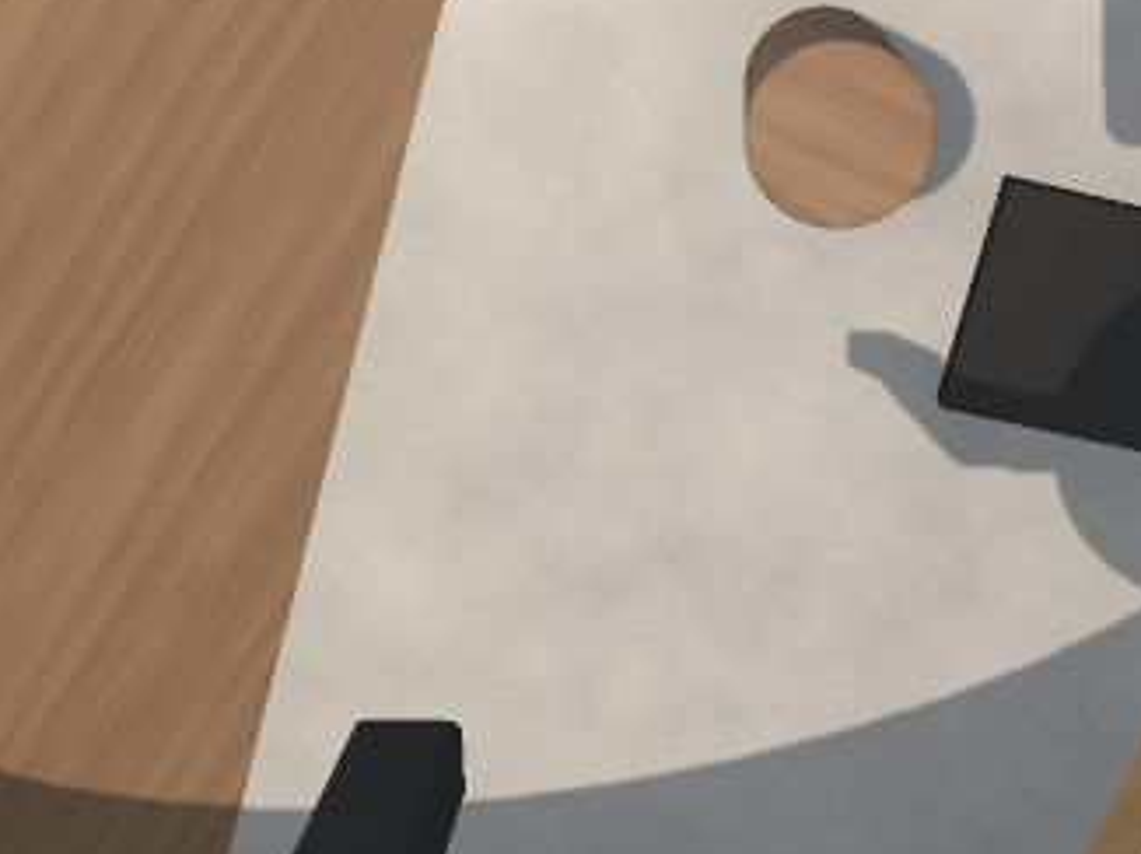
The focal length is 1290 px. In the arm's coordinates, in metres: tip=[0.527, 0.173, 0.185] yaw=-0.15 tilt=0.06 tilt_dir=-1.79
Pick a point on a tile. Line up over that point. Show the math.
Tile: at (1090, 316)
Going straight down, the gripper lands at: (777, 189)
Gap right in the image ≈ 0.081 m
Gap up in the image ≈ -0.031 m
Image right, in the arm's axes = (cos(yaw), sin(yaw)) = (cos(-0.15), sin(-0.15)) = (0.989, -0.149)
Image up, in the arm's axes = (-sin(yaw), cos(yaw)) = (0.149, 0.989)
Move = gap right · image right + gap up · image up = 0.081 · (0.989, -0.149) + (-0.031) · (0.149, 0.989) = (0.075, -0.043) m
Goal = tip + move = (0.527, 0.173) + (0.075, -0.043) = (0.602, 0.130) m
Distance to move = √(0.075² + (-0.043)²) = 0.086 m
Lined up before the move (within 0.02 m)? 0.086 ≥ 0.02, so no
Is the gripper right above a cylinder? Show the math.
Cylinder: at (834, 120)
Going straight down, the gripper lands at: (777, 189)
Gap right in the image ≈ 0.010 m
Gap up in the image ≈ 0.030 m
Image right, in the arm's axes = (cos(yaw), sin(yaw)) = (cos(-0.15), sin(-0.15)) = (0.989, -0.149)
Image up, in the arm's axes = (-sin(yaw), cos(yaw)) = (0.149, 0.989)
Move = gap right · image right + gap up · image up = 0.010 · (0.989, -0.149) + 0.030 · (0.149, 0.989) = (0.014, 0.028) m
Goal = tip + move = (0.527, 0.173) + (0.014, 0.028) = (0.541, 0.201) m
Distance to move = √(0.014² + 0.028²) = 0.031 m
Lined up (within 0.02 m)? 0.031 ≥ 0.02, so no
